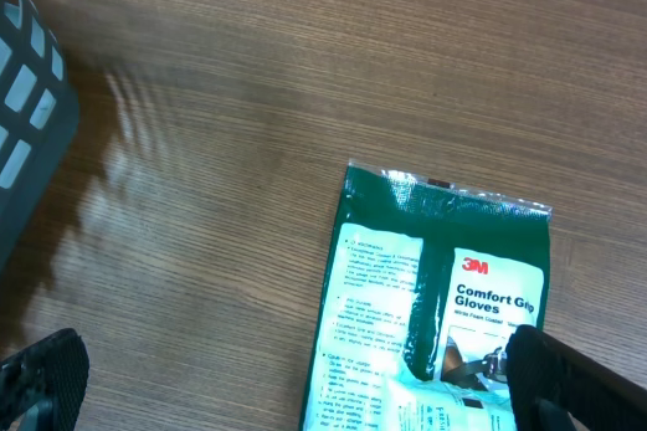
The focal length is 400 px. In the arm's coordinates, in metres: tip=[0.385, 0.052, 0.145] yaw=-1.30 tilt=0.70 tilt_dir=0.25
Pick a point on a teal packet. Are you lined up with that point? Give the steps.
Teal packet: pixel (438, 271)
Where the gripper would land, going straight down: (291, 325)
Gap right in the picture ~ 0.090 m
Gap up in the picture ~ 0.033 m
Picture right, in the arm's axes = (cos(yaw), sin(yaw)) = (cos(-1.30), sin(-1.30)) = (0.267, -0.964)
Picture up, in the arm's axes = (-sin(yaw), cos(yaw)) = (0.964, 0.267)
Move = gap right * picture right + gap up * picture up = 0.090 * (0.267, -0.964) + 0.033 * (0.964, 0.267) = (0.056, -0.078) m
New position = tip + move = (0.385, 0.052) + (0.056, -0.078) = (0.441, -0.026) m
Length of the move = sqrt(0.056**2 + (-0.078)**2) = 0.096 m
Lined up (within 0.02 m)? 0.096 >= 0.02, so no
